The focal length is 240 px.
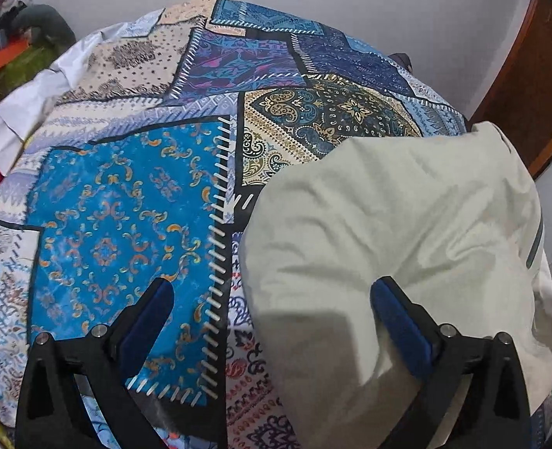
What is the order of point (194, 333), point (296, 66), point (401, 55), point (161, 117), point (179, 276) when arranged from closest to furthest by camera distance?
point (194, 333) < point (179, 276) < point (161, 117) < point (296, 66) < point (401, 55)

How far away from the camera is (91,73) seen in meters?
0.273

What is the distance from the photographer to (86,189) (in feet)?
0.650

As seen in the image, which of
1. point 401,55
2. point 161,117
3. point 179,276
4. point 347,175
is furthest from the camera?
point 401,55

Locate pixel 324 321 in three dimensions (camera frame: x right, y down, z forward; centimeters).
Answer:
(2.2, 4.4, 10.0)

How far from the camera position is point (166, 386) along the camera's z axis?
0.457ft

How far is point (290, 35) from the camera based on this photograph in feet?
1.288

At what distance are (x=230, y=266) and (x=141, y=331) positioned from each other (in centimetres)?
11.6

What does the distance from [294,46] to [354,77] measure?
184mm

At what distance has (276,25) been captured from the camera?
397 mm

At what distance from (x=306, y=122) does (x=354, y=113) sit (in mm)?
55

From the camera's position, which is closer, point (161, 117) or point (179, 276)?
point (179, 276)

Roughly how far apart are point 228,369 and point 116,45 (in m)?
0.560

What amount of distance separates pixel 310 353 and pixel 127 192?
0.219m

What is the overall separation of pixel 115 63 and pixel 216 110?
29.6 centimetres

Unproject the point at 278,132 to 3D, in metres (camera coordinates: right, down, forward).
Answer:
(0.002, -0.085, 0.209)

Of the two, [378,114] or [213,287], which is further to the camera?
[378,114]

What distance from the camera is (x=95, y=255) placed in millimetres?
189

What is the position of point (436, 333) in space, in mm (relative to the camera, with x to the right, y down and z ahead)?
(57, 39, 64)

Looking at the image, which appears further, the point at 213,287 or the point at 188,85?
the point at 188,85

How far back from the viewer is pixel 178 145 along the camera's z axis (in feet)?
0.693

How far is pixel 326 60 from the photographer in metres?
0.301

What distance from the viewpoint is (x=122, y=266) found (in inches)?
7.53
